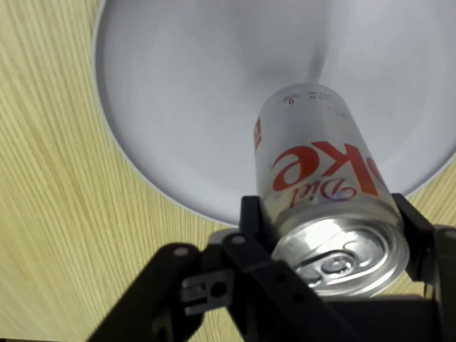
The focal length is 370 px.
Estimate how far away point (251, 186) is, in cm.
32.2
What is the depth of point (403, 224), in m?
0.140
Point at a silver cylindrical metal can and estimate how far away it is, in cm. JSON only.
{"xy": [333, 211], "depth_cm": 12.6}
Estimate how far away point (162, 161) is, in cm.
30.0
